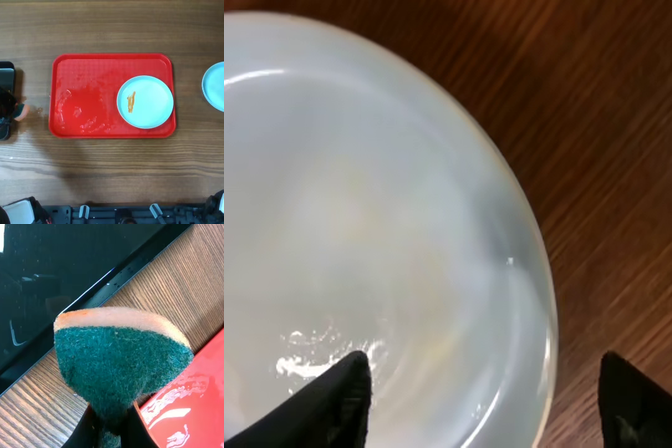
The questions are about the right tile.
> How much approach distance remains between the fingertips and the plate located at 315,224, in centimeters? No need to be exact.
6cm
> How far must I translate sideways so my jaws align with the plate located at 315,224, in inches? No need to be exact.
2in to the left
